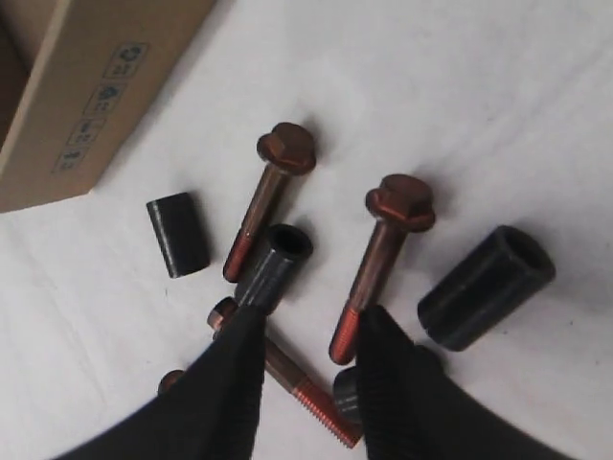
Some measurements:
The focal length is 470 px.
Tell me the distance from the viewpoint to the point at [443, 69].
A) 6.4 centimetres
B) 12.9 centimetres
B
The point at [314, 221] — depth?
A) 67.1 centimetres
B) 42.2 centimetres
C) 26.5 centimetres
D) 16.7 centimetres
D
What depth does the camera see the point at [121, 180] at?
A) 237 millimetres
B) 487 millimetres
A
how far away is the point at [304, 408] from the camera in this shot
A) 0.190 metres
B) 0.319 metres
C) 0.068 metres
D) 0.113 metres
A
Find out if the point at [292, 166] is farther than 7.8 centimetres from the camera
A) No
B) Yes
B
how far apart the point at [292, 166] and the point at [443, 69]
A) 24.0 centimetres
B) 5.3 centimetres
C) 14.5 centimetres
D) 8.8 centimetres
B
